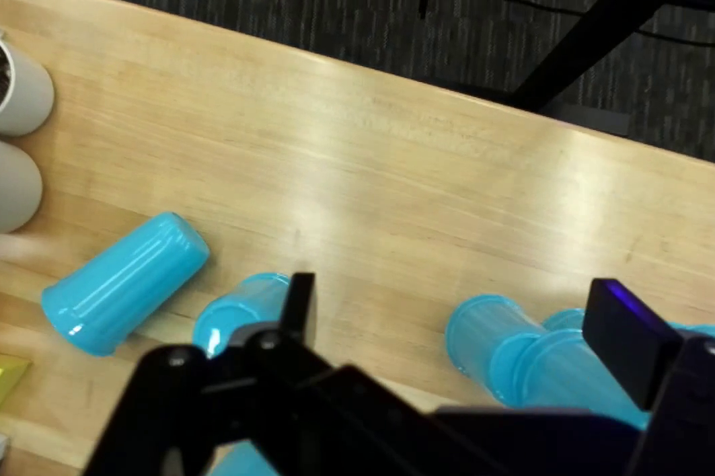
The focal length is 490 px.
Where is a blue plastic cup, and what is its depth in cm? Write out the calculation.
Position in the image: (101, 301)
Edges: (106, 250), (149, 314)
Size in the image = sqrt((149 - 106)**2 + (314 - 250)**2) = 77 px
True size ~ 6.3 cm
Depth = focal length * true size / size in the image = 490 * 6.3 / 77 = 40.1 cm
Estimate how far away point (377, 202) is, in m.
0.45
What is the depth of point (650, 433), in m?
0.08
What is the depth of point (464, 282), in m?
0.44
